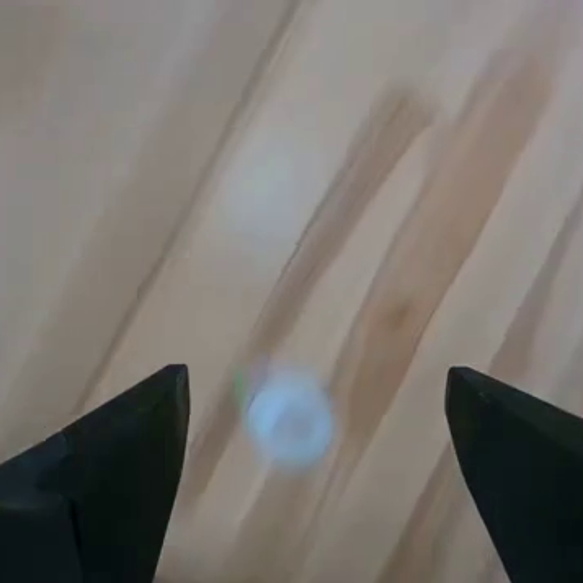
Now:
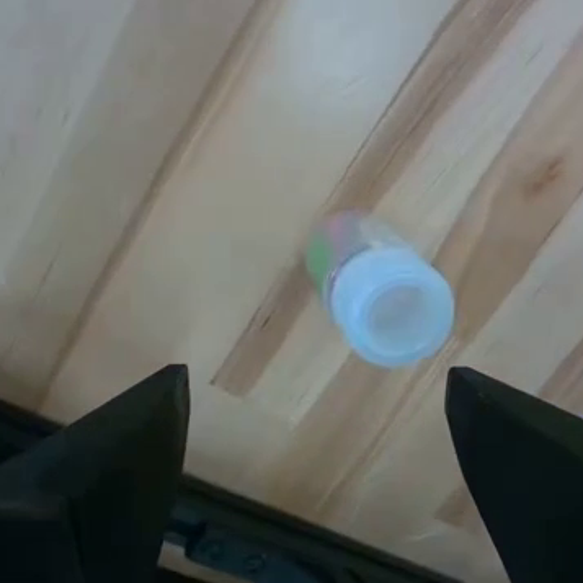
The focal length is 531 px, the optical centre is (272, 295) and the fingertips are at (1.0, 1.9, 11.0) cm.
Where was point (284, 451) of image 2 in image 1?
[235, 544]
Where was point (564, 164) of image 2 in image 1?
[413, 304]
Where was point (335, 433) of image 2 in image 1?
[277, 522]
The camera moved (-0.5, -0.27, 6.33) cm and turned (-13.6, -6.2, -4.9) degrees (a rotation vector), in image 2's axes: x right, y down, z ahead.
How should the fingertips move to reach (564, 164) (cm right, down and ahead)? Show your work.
Same point in image 1: (413, 304)
Lens distortion: small
Without the rotation = (413, 304) rotated by (13.6, 6.2, 4.9) degrees = (485, 190)
Disparity in x = 485 - 564 = -79 px
Pixels from centre = 485 - 272 = 213 px
Depth = (focal length · move right - pixels from centre · move ahead) / disparity = (531 · (-0.5) - 213 · 6.33) / (-79) = (-265.5 - 1348.29) / (-79) = -1613.79 / (-79) = 20.4 cm
Right of the camera = (x - centre x) · depth / focal length = (564 - 272) · 20.4 / 531 = 11.2 cm
Down from the camera = (y - centre y) · depth / focal length = (164 - 295) · 20.4 / 531 = -5.0 cm
From the fingertips = (right, down, depth) - fingertips = (11.2, -5.0, 20.4) - (1.0, 1.9, 11.0) = (10.2, -6.9, 9.4) cm
Would closing now pinch that exact spot? no
